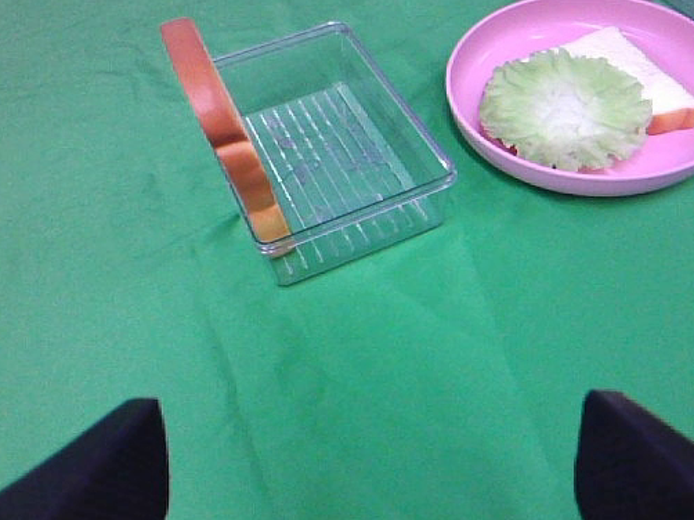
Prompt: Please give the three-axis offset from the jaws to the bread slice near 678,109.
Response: 0.222 metres to the right / 0.002 metres up / 0.385 metres forward

